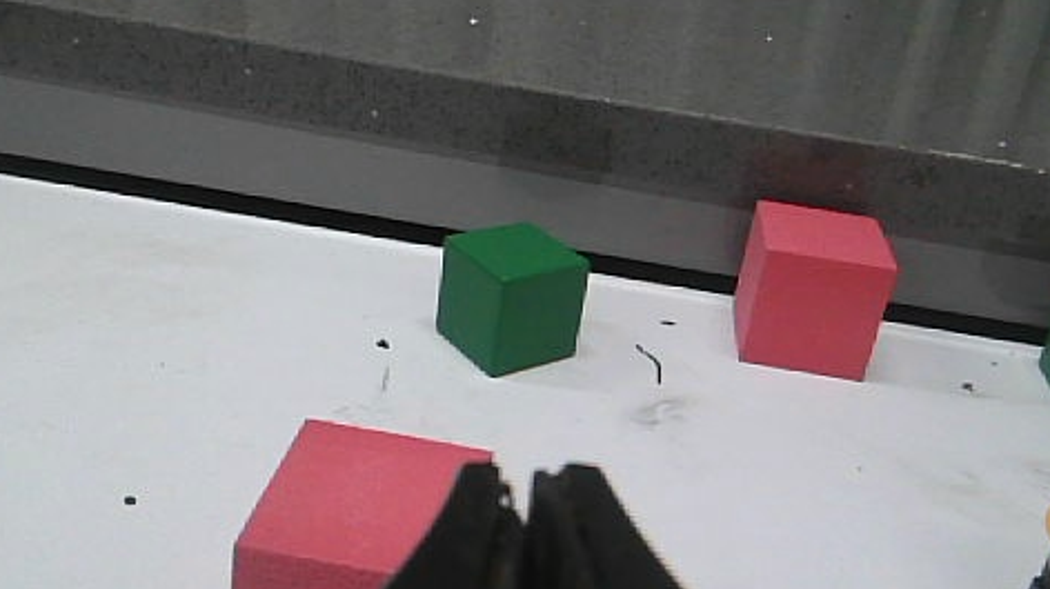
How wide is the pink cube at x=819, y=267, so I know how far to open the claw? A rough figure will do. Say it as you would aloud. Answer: seven centimetres
